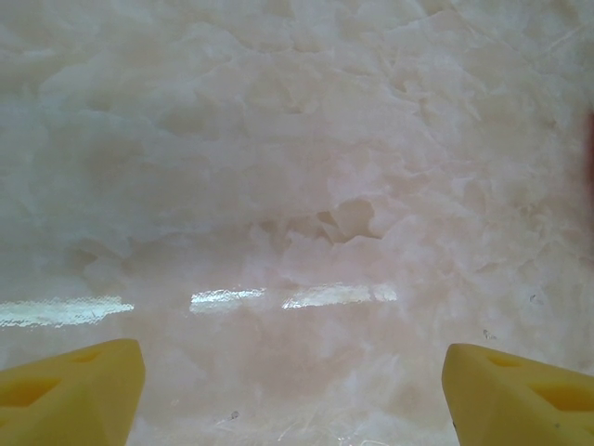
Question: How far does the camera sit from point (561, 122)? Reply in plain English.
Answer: Roughly 31.3 centimeters from the viewpoint.

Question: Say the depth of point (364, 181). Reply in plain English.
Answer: 23.7 centimeters or so.

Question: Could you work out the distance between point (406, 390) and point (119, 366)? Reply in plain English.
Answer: ~19.2 centimeters

